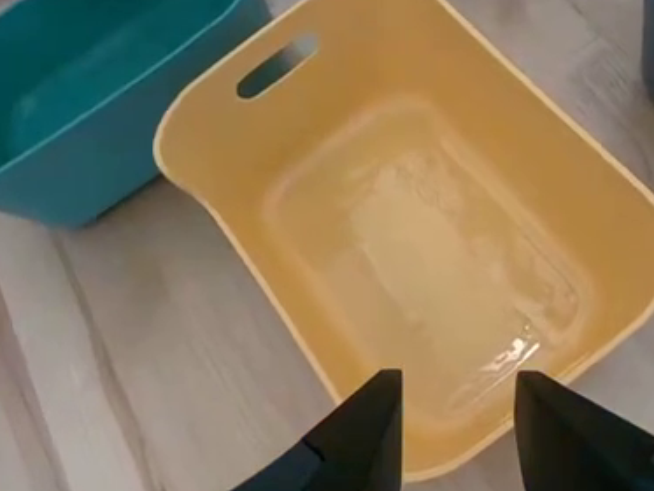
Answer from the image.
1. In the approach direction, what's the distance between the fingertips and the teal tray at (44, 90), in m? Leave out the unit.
0.305
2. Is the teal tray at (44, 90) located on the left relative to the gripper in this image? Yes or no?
Yes
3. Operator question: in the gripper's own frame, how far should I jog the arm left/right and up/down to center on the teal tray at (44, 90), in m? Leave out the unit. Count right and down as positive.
[-0.254, -0.048]
